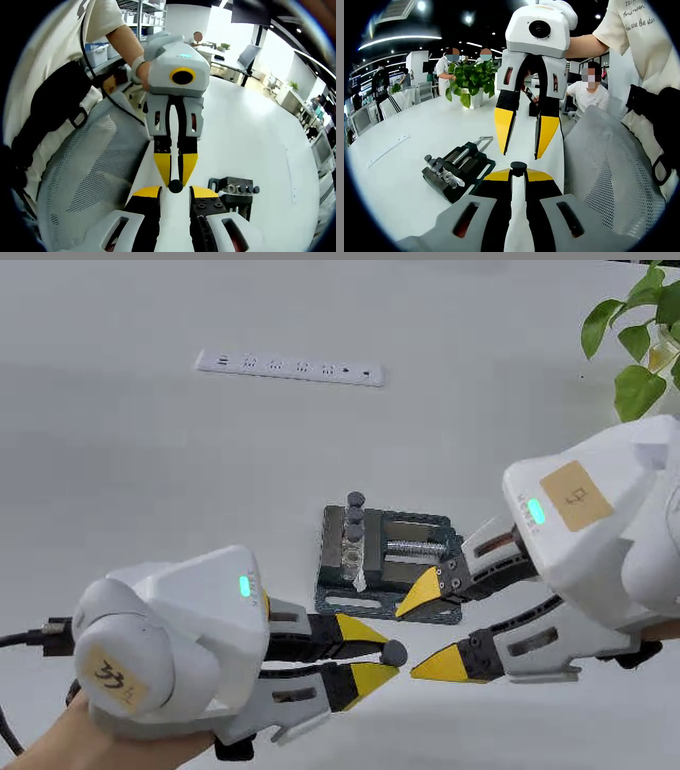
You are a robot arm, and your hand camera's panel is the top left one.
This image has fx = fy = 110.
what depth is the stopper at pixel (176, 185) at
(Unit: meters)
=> That's 0.120 meters.
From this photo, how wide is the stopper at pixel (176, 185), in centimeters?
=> Close to 1.7 centimeters.
